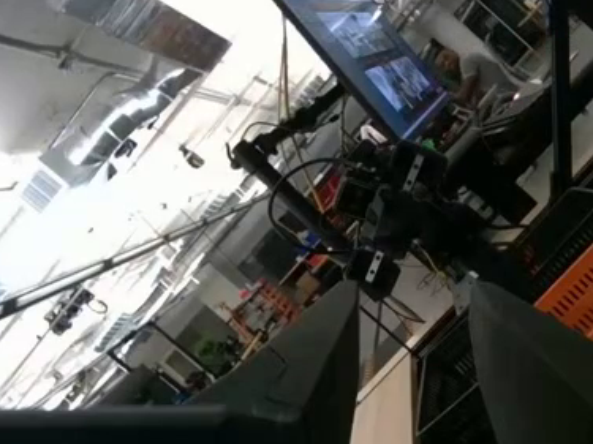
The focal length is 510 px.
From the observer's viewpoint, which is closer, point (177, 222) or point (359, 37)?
point (359, 37)

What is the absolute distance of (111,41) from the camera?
3683 mm

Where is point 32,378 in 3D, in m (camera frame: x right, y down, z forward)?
(-2.235, 1.342, 4.752)

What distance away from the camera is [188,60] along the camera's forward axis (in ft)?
12.69

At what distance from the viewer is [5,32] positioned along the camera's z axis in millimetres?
2994

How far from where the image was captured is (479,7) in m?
3.77

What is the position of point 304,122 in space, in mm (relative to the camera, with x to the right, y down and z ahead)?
(22, -235, 1217)

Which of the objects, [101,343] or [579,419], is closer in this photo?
[579,419]

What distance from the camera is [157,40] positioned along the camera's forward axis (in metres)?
3.42

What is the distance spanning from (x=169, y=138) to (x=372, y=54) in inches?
149.51

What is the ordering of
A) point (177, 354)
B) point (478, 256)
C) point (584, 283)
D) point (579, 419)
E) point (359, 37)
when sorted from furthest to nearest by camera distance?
point (177, 354)
point (359, 37)
point (478, 256)
point (584, 283)
point (579, 419)

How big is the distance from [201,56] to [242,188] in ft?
4.14

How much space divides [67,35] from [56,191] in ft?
3.63

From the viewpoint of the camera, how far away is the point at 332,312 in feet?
0.29

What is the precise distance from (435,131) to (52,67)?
307.4 cm

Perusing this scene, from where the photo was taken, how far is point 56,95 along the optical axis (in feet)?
11.89

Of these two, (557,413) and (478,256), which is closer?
(557,413)

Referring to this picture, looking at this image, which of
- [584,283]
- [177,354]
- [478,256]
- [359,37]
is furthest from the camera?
[177,354]

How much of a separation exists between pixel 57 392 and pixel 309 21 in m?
4.67

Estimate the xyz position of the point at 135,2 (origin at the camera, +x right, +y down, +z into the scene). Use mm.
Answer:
(-901, -1249, 3027)

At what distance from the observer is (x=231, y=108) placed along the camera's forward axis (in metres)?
4.82

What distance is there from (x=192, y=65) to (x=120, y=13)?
955 millimetres

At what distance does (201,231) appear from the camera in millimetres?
4734
